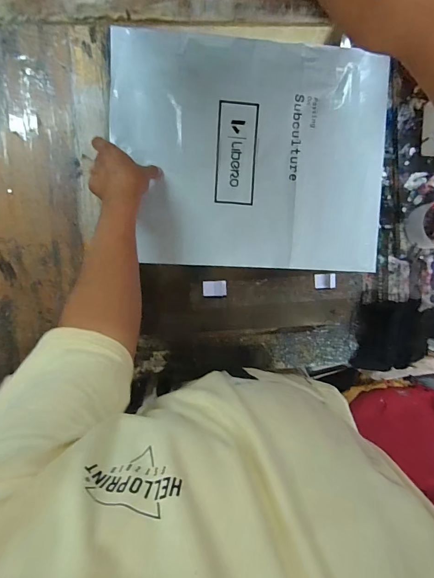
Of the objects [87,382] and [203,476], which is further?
[87,382]

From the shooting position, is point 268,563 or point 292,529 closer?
point 268,563

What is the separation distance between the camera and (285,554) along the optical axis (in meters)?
0.203

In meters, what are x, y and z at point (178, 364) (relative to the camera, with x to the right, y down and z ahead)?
(-0.073, 0.145, 0.632)

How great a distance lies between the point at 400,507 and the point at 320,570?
8.2 centimetres

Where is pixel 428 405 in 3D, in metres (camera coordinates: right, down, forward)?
(0.531, 0.293, 0.833)

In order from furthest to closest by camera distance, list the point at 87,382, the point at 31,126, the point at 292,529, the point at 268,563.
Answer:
the point at 31,126, the point at 87,382, the point at 292,529, the point at 268,563

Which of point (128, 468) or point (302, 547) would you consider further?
point (128, 468)

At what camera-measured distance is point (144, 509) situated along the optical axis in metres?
0.211

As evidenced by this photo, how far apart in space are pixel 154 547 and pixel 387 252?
0.628m

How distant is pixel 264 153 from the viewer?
0.609 m

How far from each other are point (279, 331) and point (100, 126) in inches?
19.55

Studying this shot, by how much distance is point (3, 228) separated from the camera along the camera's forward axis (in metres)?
0.576

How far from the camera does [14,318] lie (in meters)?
0.593

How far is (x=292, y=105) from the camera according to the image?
606 mm

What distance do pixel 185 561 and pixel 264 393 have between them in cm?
22.7

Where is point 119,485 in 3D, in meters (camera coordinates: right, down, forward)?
(-0.067, 0.134, 0.225)

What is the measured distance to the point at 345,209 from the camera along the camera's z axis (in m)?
0.625

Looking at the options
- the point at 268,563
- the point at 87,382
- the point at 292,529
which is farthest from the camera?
the point at 87,382

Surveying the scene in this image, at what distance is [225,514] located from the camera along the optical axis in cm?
21.6

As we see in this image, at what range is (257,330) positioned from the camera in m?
0.631

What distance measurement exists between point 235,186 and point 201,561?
0.549m

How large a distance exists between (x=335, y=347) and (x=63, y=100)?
0.674 metres
